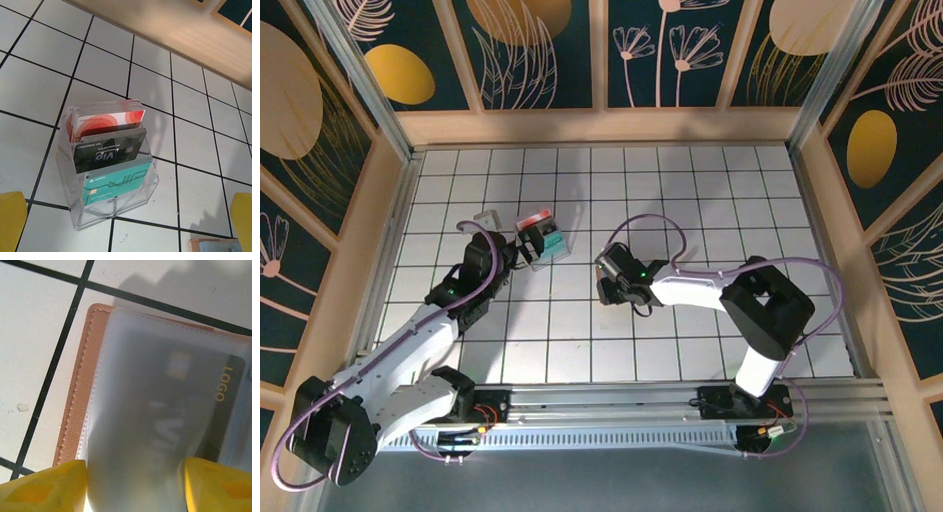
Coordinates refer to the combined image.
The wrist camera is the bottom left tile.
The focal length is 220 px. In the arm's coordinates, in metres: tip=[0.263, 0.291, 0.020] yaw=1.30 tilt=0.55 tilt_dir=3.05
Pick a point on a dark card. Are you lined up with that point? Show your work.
Dark card: pixel (224, 399)
Where the gripper would land: (135, 467)
Offset right in the image ≈ 0.039 m
Offset up in the image ≈ 0.029 m
Image right, in the arm's axes = (cos(yaw), sin(yaw)) = (cos(1.30), sin(1.30)) = (0.267, 0.964)
Image up, in the arm's axes = (-sin(yaw), cos(yaw)) = (-0.964, 0.267)
Move = offset right · image right + offset up · image up = 0.039 · (0.267, 0.964) + 0.029 · (-0.964, 0.267) = (-0.018, 0.045) m
Goal = tip + move = (0.263, 0.291) + (-0.018, 0.045) = (0.245, 0.336) m
Distance to move = √((-0.018)² + 0.045²) = 0.048 m
Lined up (within 0.02 m)? 0.048 ≥ 0.02, so no
